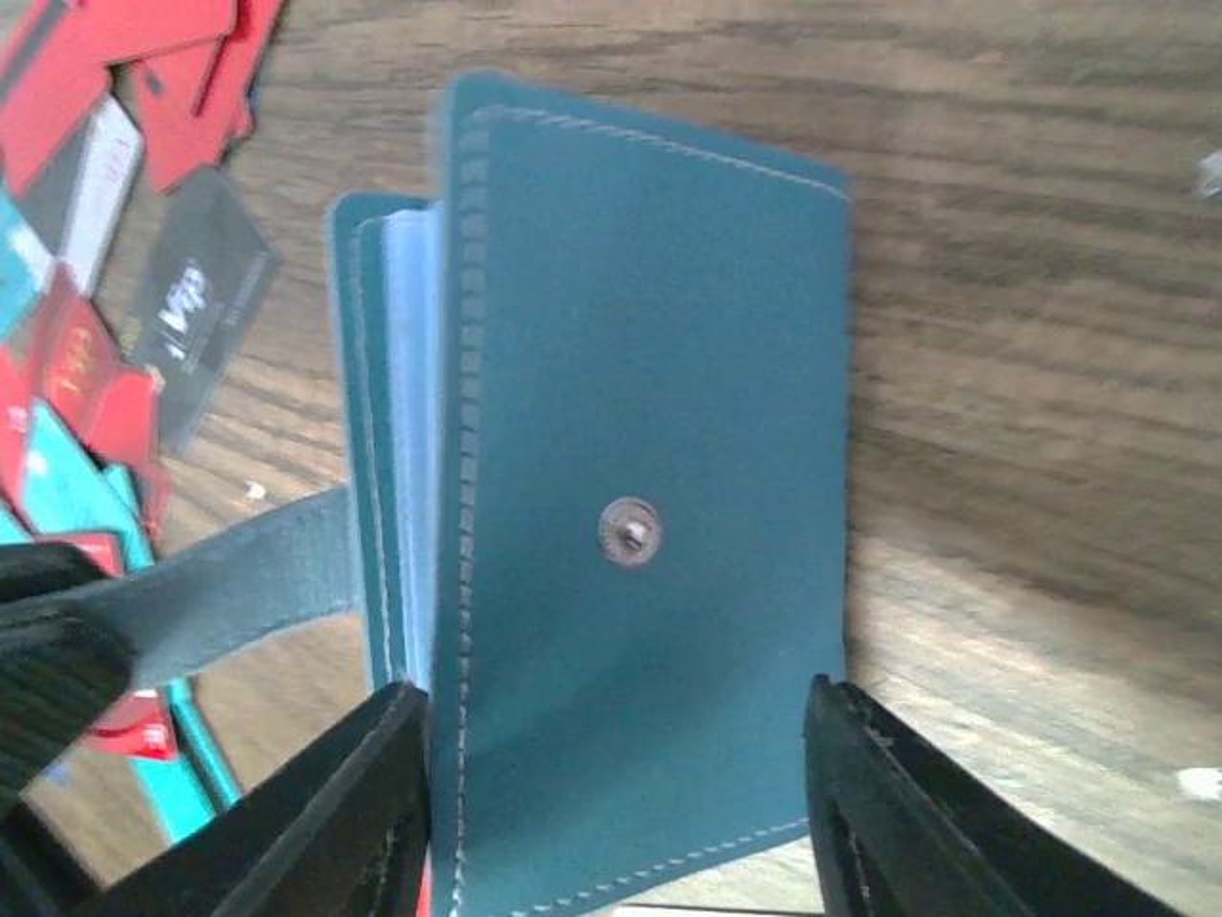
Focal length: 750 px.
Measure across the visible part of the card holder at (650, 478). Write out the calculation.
True size: about 7.5 cm
Opposite edges: (356, 495), (844, 495)
Apparent size = 844 - 356 = 488 px
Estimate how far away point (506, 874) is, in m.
0.09
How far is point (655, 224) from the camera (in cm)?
9.0
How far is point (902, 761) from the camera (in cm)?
7.1
